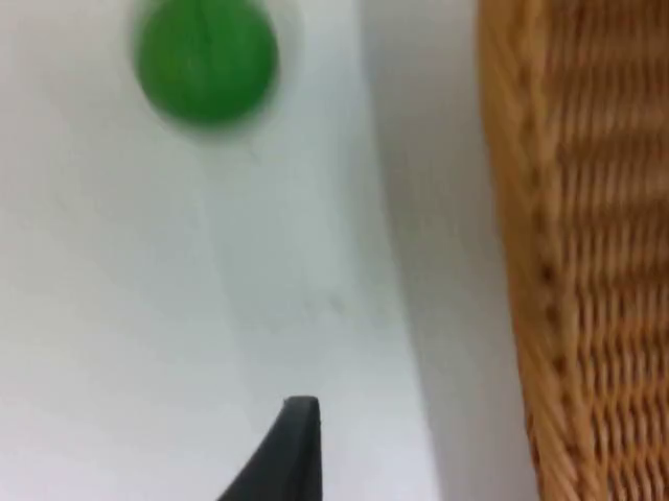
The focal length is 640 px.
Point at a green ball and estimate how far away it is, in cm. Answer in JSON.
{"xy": [207, 62], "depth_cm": 19.9}
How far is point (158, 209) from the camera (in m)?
0.223
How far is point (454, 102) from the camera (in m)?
0.244
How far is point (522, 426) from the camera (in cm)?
24.9
